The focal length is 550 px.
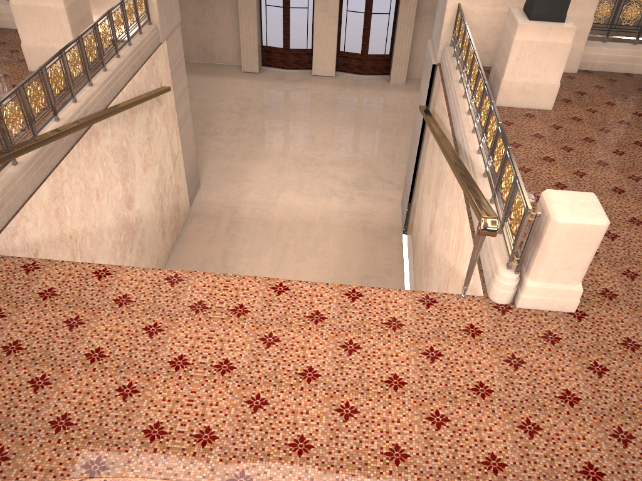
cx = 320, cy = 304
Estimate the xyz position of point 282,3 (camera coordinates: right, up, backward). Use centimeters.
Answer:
(-98, 764, -1403)

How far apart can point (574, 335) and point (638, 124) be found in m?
4.06

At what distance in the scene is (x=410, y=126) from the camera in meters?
13.0

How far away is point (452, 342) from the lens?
392cm

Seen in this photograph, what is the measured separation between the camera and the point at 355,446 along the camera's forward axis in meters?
3.28

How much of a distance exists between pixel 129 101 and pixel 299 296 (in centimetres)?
404

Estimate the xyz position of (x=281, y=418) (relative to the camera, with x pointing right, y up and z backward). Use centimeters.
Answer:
(-24, -71, -340)

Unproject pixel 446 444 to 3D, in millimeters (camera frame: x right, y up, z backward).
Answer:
(750, -843, -3311)

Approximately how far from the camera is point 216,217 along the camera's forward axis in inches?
395

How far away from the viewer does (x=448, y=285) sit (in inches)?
225

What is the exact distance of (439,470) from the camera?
3185mm

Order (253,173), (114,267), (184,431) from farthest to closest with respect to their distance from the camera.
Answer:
(253,173), (114,267), (184,431)

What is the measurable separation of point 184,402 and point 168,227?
6085 millimetres

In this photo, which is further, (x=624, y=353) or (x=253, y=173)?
(x=253, y=173)

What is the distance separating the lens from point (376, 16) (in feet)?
46.2

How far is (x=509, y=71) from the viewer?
660cm

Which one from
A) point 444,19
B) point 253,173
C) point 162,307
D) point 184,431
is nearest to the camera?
point 184,431

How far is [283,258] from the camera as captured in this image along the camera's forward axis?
30.3 ft

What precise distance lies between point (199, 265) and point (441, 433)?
6.43 m

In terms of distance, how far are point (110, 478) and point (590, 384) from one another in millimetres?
3072

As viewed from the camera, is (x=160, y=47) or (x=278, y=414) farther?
(x=160, y=47)

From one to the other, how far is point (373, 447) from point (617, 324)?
219 cm

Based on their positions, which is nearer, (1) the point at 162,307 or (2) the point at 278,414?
(2) the point at 278,414
